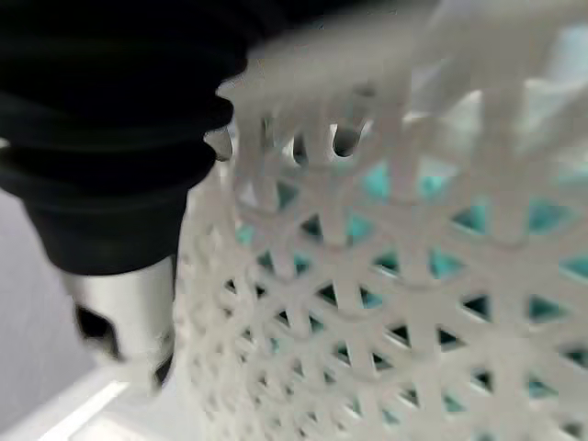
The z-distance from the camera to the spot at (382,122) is 77mm.
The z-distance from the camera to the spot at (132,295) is 74mm.
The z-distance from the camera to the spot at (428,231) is 73mm.
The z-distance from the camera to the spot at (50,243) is 64mm.
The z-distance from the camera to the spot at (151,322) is 82mm.
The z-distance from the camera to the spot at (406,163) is 74mm.
